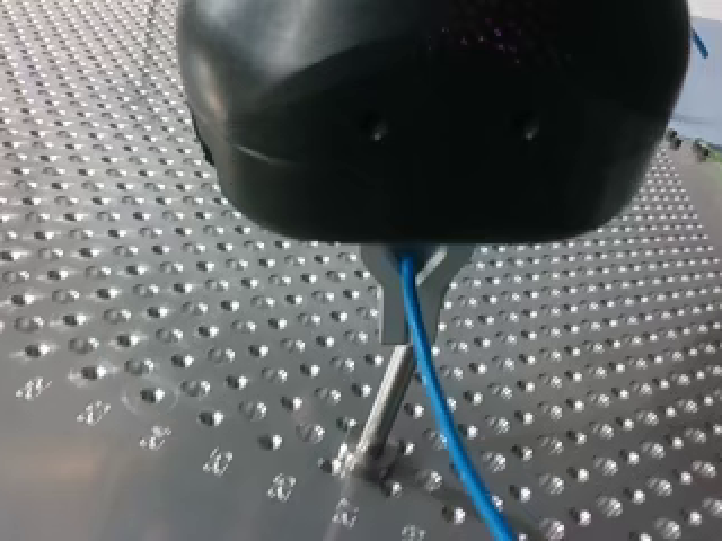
Could you tell me how far apart the point at column 355, row 291 and the point at column 59, row 357 really are?

The actual distance between the point at column 355, row 291 and the point at column 59, row 357 is close to 0.126m.

Pick the nearer of the point at column 181, row 210 and the point at column 693, row 224.

Of the point at column 181, row 210 and the point at column 693, row 224, the shallower in depth is the point at column 181, row 210.

what is distance of the point at column 553, row 271 to the camera

The point at column 553, row 271 has a depth from the camera of 0.374m.

Of the point at column 59, row 357 and the point at column 355, row 291, is the latter farther from the camera? (yes/no)

yes

Report the point-to-point distance between the point at column 553, row 271 and the point at column 104, row 336.

A straight line from the point at column 553, row 271 to the point at column 104, row 336 would be 0.239m long.

Ranking the point at column 262, row 492 and the point at column 104, row 336 by distance from the camera, which comes out farther?

Between the point at column 262, row 492 and the point at column 104, row 336, the greater distance from the camera belongs to the point at column 104, row 336.

